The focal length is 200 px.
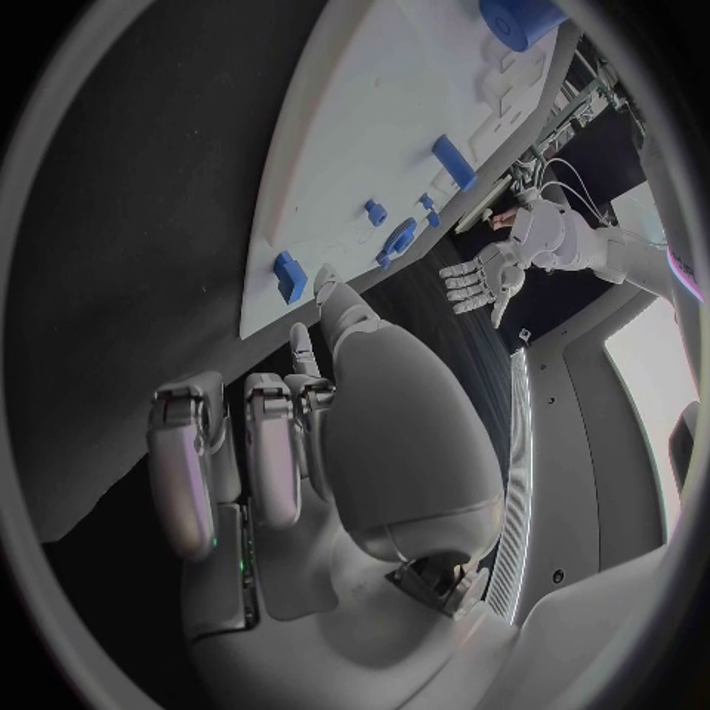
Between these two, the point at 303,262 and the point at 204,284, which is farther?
the point at 303,262

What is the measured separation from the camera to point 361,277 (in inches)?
14.31

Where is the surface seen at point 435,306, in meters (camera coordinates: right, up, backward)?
(0.646, 0.285, -1.394)

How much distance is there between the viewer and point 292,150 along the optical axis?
65 mm

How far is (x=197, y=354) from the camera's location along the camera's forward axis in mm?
149

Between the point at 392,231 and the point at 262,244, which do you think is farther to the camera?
the point at 392,231

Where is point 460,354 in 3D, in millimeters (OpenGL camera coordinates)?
(870, 2, -1413)

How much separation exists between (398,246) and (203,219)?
0.27 meters

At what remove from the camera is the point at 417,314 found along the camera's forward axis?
47.44 inches

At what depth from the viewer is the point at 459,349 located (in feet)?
4.66

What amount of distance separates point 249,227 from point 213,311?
0.06 metres

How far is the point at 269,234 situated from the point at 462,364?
1.57m

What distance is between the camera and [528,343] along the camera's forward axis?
246.3 cm

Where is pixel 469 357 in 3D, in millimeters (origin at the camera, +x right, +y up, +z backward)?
(1020, -18, -1509)

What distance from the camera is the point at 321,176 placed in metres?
0.08

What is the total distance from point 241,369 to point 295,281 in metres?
0.18

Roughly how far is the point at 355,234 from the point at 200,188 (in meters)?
0.15

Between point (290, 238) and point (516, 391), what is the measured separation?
3.10 m

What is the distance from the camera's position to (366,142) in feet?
0.26

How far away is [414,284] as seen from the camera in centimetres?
130.5

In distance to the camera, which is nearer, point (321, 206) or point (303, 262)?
point (321, 206)

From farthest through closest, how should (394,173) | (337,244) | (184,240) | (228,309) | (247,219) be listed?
(337,244) → (228,309) → (394,173) → (247,219) → (184,240)

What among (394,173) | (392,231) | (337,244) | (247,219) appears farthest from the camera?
(392,231)
